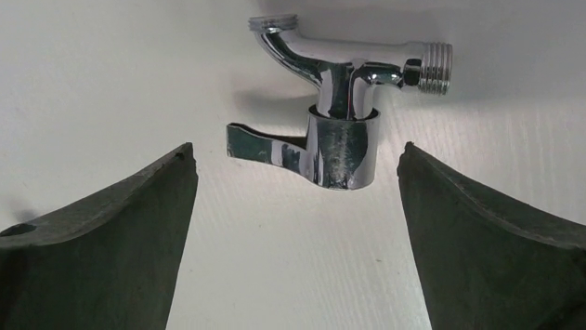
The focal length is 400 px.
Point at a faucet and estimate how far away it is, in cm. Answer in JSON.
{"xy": [346, 67], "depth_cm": 14.3}
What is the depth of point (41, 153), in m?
0.250
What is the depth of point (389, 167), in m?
0.181
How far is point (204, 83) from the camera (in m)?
0.191
